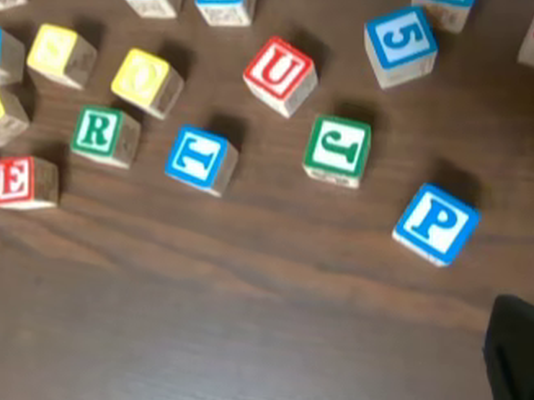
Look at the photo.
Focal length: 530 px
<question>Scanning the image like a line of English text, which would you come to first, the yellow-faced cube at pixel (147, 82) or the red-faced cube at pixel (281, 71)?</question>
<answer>The yellow-faced cube</answer>
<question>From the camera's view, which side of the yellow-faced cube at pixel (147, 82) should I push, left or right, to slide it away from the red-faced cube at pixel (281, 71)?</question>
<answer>Right</answer>
